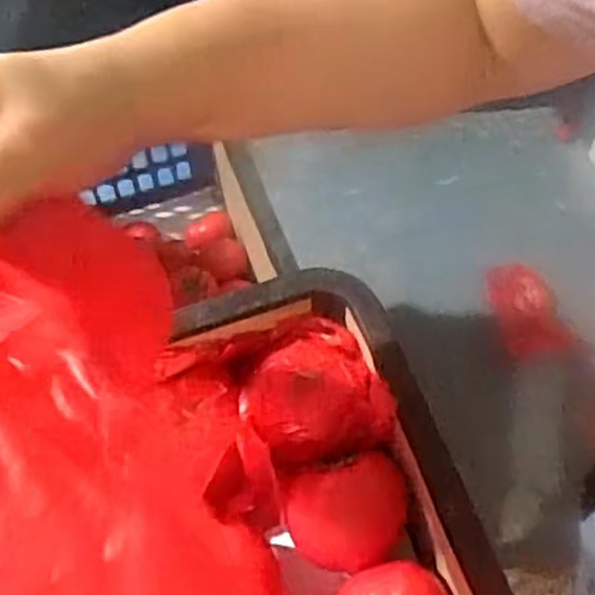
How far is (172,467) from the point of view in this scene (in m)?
0.232

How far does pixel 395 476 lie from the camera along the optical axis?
1.368ft

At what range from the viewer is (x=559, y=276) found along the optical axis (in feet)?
4.573

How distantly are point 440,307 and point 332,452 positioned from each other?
3.483 feet

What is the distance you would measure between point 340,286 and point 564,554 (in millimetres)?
946

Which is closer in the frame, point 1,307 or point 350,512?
point 1,307

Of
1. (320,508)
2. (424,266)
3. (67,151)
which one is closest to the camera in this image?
(67,151)

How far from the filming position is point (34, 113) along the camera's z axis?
261 millimetres

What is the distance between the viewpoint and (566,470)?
4.139 ft

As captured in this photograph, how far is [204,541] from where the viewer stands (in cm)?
41.7

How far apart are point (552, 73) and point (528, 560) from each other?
101.3cm

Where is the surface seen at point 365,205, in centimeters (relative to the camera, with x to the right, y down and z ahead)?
(13.4, -18.1, 143.1)

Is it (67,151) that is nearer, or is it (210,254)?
(67,151)

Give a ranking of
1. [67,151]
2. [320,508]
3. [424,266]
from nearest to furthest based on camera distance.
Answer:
[67,151] < [320,508] < [424,266]

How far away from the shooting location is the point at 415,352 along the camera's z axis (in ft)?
4.582

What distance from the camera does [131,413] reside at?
0.778 ft

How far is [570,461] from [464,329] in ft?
0.966

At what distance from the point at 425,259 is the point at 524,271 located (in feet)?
0.642

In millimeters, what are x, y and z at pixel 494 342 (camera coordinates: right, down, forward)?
(372, 82, 1381)

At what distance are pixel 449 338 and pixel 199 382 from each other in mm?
1002

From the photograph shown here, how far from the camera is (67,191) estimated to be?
28.6cm

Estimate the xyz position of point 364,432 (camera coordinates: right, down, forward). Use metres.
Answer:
(0.039, 0.074, 0.432)

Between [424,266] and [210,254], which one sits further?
[424,266]
